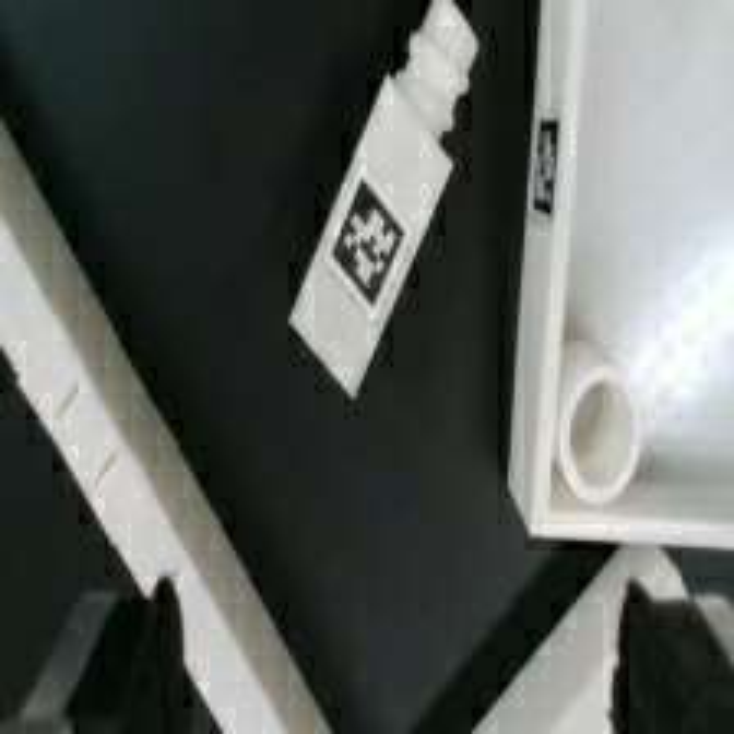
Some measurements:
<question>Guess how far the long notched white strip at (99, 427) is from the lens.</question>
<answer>19.9 centimeters</answer>
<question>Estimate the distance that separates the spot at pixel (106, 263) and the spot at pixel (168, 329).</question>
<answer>2.9 centimeters</answer>
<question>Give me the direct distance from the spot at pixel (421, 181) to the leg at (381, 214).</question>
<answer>1.6 centimeters</answer>
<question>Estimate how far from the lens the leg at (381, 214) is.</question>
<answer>19.1 centimeters</answer>
